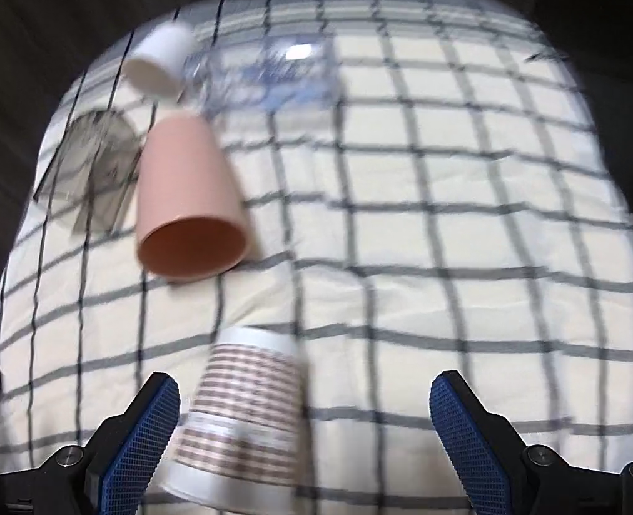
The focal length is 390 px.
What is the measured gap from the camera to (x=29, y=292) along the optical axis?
0.924 feet

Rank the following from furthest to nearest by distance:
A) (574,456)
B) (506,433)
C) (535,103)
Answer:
(535,103), (574,456), (506,433)

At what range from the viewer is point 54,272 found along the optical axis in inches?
11.20

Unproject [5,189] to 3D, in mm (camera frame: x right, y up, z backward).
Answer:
(-828, 194, -773)

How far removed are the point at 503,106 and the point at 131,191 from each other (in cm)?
33.5

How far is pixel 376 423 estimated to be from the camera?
0.699ft

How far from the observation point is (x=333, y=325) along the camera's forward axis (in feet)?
0.79

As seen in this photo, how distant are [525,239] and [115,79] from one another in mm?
455

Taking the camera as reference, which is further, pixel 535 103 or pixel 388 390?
pixel 535 103

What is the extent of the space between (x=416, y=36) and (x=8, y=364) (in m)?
0.50

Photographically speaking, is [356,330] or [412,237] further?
[412,237]

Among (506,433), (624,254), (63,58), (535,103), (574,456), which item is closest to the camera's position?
(506,433)

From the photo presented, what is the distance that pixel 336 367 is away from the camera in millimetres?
229

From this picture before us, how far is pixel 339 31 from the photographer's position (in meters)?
0.35

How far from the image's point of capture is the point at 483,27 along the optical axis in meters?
0.34

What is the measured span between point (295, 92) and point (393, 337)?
211 mm

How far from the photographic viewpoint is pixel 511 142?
0.913ft

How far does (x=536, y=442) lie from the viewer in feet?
0.63

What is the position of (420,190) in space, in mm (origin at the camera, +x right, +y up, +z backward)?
(75, 49, -272)

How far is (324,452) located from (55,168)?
285 millimetres

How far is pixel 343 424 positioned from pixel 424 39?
0.36 m

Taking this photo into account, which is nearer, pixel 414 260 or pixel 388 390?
pixel 388 390

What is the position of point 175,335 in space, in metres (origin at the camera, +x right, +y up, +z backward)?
(-0.098, -0.053, -0.251)
